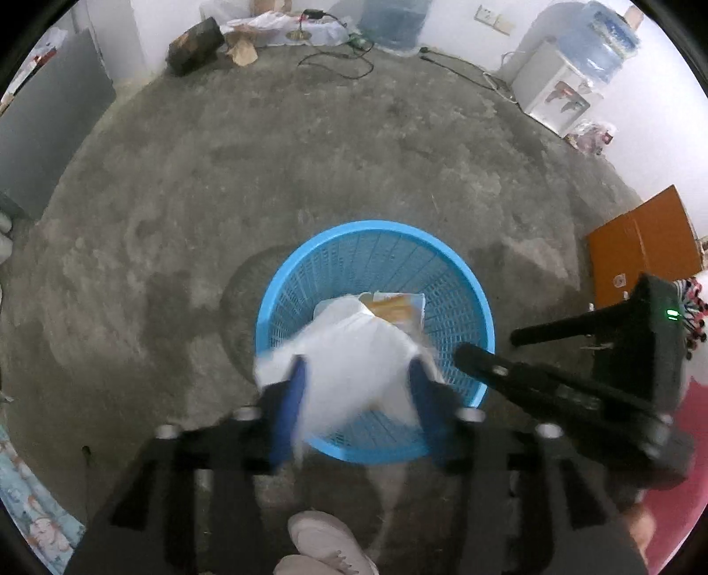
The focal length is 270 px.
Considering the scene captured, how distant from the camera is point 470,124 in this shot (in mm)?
652

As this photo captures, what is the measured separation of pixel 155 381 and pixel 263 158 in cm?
48.7

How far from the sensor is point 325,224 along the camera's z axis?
49.2 cm

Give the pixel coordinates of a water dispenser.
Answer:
[562, 89]

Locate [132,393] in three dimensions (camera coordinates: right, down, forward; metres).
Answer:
(-0.407, 0.176, 0.361)

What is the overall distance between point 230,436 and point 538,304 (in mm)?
681

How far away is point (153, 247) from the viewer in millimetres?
425

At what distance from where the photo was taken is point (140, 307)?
0.398 meters

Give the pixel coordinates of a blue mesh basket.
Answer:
(443,261)

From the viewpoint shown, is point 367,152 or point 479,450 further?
point 367,152

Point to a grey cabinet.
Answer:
(40,133)

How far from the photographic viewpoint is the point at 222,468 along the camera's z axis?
0.052 metres

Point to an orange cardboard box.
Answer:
(642, 243)

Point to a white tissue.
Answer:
(359,354)

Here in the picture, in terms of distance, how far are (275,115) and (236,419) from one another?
68.5 cm

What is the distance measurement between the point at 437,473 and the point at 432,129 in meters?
0.809

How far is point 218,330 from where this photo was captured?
0.419 meters

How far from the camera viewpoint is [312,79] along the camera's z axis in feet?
1.932

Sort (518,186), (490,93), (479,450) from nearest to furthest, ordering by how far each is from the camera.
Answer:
(479,450), (518,186), (490,93)

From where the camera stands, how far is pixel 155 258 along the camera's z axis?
42.2 cm

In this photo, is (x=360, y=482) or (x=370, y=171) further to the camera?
(x=370, y=171)

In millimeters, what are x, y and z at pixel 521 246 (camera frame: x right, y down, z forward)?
(416, -127, 573)
